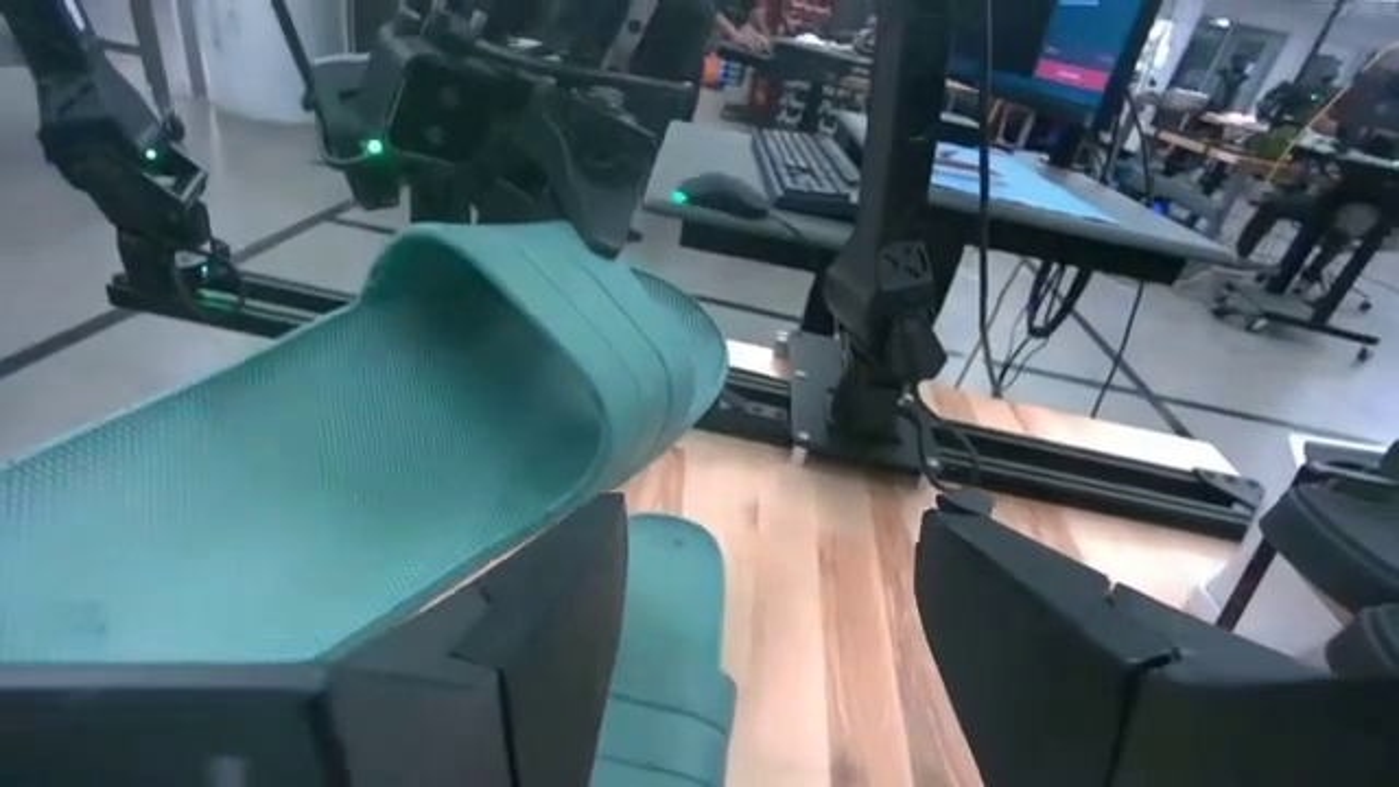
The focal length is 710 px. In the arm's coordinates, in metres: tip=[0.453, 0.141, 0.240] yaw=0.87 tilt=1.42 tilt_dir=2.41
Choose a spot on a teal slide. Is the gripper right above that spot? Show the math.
Teal slide: pixel (477, 396)
Going straight down, the gripper lands: below the image
Gap right in the image ≈ -0.071 m
Gap up in the image ≈ 0.112 m
Image right, in the arm's axes = (cos(yaw), sin(yaw)) = (cos(0.87), sin(0.87)) = (0.645, 0.764)
Image up, in the arm's axes = (-sin(yaw), cos(yaw)) = (-0.764, 0.645)
Move = gap right × image right + gap up × image up = -0.071 × (0.645, 0.764) + 0.112 × (-0.764, 0.645) = (-0.131, 0.018) m
Goal = tip + move = (0.453, 0.141) + (-0.131, 0.018) = (0.322, 0.159) m
Length of the move = √((-0.131)² + 0.018²) = 0.132 m
Lined up (within 0.02 m)? 0.132 ≥ 0.02, so no
